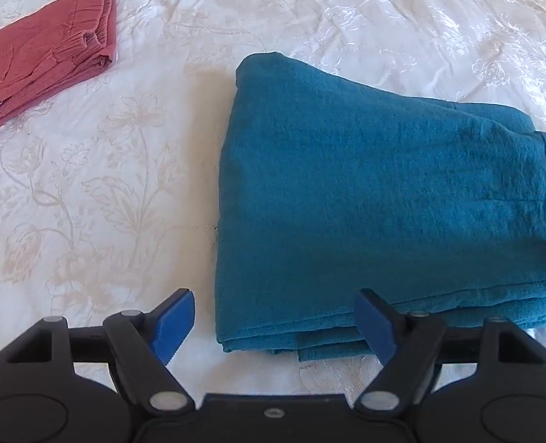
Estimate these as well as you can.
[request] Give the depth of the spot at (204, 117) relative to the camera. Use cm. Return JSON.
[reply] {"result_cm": 32.6}
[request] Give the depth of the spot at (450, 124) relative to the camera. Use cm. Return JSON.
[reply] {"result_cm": 27.3}
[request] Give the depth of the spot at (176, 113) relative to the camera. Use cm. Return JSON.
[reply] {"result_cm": 32.9}
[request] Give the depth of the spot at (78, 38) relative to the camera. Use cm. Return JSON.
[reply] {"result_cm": 35.2}
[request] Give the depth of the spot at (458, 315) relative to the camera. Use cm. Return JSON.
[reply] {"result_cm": 21.5}
